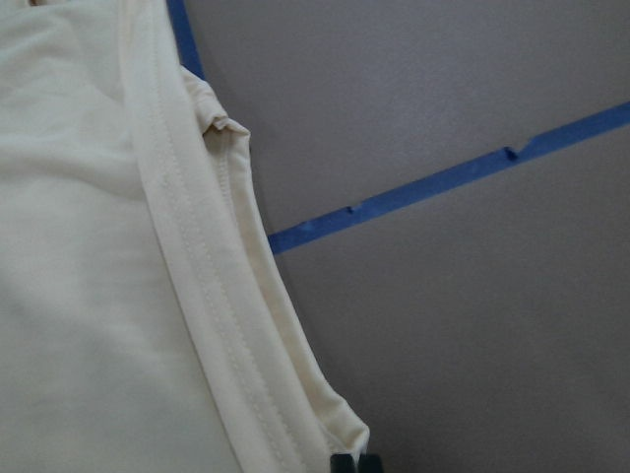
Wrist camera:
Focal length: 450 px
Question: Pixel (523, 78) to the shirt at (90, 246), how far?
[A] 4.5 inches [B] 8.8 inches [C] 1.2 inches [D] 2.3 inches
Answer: B

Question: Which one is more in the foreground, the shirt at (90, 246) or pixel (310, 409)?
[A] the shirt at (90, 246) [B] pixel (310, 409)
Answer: B

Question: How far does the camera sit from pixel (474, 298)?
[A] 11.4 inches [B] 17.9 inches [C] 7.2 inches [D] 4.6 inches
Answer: C

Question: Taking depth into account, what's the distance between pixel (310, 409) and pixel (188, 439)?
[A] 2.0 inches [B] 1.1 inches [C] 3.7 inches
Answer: A

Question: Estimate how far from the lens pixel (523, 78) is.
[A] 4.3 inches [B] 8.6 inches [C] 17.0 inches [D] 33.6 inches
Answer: B

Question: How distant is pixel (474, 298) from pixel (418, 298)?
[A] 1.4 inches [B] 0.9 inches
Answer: B

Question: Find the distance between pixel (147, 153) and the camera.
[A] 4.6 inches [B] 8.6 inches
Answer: B

